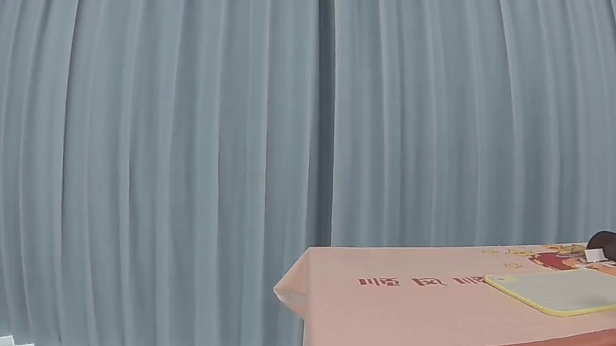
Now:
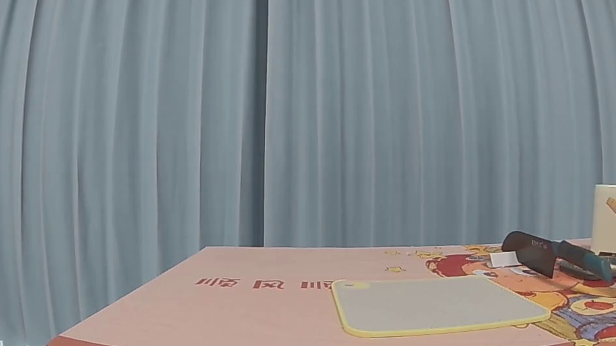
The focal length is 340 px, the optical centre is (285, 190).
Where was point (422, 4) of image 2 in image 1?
[476, 14]
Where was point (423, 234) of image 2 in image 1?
[478, 234]
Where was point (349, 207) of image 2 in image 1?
[411, 208]
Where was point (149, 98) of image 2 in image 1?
[208, 94]
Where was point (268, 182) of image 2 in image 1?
[335, 183]
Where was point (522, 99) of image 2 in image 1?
[564, 108]
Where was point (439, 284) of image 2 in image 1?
[566, 275]
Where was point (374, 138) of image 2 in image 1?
[435, 142]
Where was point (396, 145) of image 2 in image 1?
[454, 149]
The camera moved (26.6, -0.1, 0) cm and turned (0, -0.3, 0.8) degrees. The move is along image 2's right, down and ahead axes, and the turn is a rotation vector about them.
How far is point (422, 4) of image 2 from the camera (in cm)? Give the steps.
In image 1: (476, 14)
Lens distortion: too large to triangulate
Estimated depth ≈ 130.0 cm
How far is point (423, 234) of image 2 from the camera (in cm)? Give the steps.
In image 1: (478, 234)
Lens distortion: too large to triangulate
Estimated depth ≈ 131.3 cm
